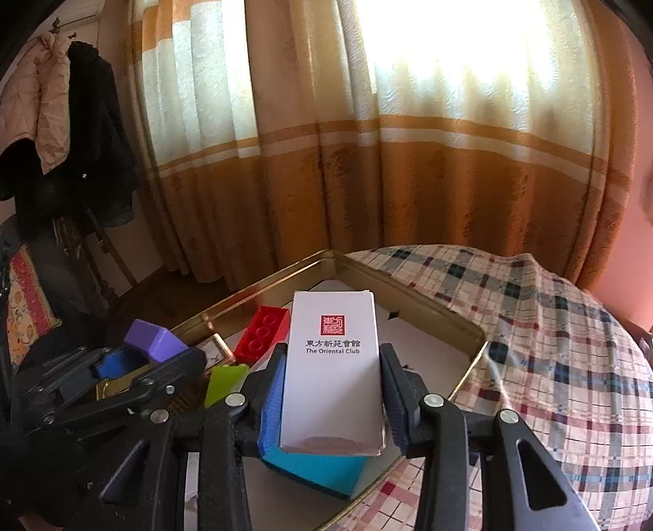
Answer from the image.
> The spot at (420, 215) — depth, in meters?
0.624
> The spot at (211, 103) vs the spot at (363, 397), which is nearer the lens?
spot at (363, 397)
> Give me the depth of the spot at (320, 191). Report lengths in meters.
0.714
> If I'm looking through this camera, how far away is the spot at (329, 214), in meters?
0.749
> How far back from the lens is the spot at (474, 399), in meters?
0.171
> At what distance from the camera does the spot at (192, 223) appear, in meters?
1.175
